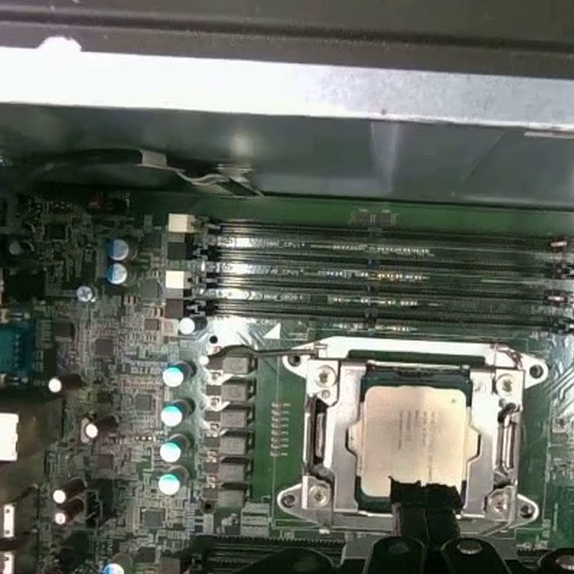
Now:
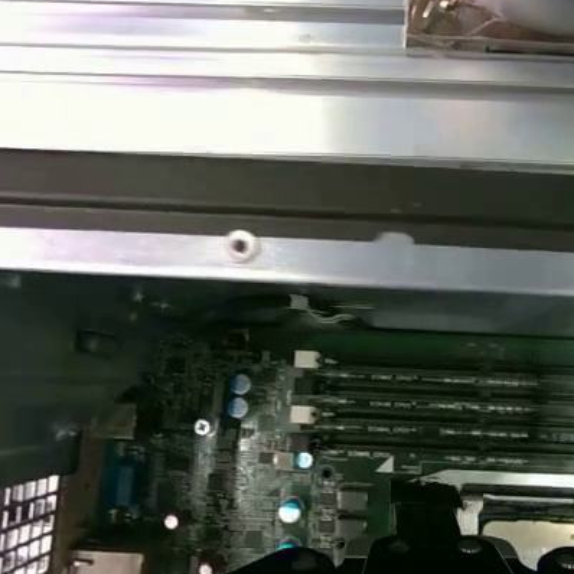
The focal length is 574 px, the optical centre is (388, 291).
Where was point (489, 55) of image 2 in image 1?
out of view
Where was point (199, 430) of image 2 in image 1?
[82, 297]
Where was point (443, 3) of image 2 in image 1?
out of view
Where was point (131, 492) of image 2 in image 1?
[16, 357]
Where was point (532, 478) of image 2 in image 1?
[420, 345]
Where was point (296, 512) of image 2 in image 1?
[180, 375]
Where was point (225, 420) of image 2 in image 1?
[109, 287]
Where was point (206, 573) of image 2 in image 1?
[92, 433]
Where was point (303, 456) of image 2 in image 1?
[185, 322]
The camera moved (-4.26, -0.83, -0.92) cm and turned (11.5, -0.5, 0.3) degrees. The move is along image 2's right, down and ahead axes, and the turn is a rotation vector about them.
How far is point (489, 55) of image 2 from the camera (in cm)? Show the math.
Same point in image 1: out of view, so can't triangulate
Depth ~ 28.3 cm
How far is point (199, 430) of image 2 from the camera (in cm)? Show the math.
Same point in image 1: (82, 297)
Lens distortion: small
Without the rotation = (82, 297) rotated by (-11.5, 0.5, -0.3) degrees = (82, 415)
Disparity in x = 82 - 199 = -117 px
Pixels from centre = 82 - 388 = -306 px
Depth = (focal length * move right - pixels from centre * move ahead) / disparity = (574 * (-4.26) - (-306) * (-0.92)) / (-117) = (-2445.24 - 281.52) / (-117) = -2726.76 / (-117) = 23.3 cm
